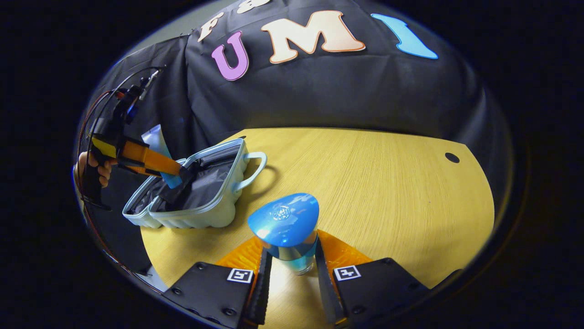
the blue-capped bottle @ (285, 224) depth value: 7 centimetres.
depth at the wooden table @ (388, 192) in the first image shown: 23 centimetres.
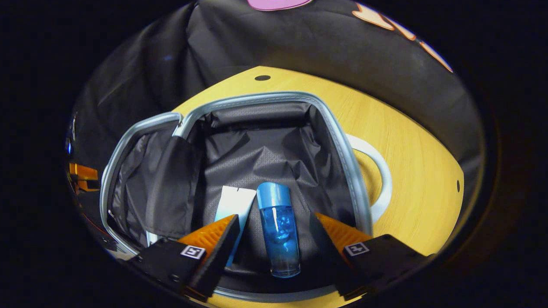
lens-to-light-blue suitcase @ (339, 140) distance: 16 centimetres.
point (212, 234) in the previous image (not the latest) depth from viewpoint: 24 centimetres.
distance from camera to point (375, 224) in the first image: 18 centimetres.
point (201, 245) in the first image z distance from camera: 21 centimetres.
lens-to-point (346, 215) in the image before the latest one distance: 22 centimetres.
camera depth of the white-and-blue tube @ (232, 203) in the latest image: 17 centimetres.
